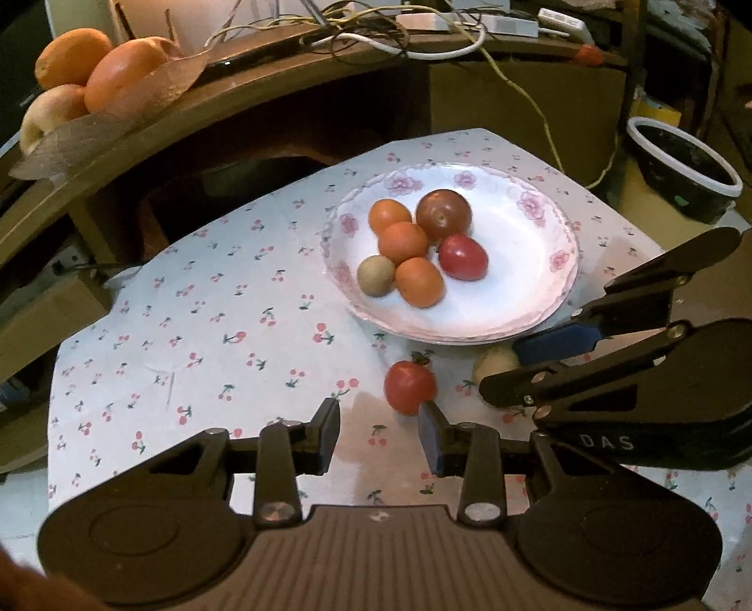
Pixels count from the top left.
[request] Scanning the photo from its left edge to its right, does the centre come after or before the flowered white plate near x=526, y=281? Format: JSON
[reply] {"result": "before"}
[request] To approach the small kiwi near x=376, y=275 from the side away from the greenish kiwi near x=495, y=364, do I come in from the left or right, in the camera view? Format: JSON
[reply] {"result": "left"}
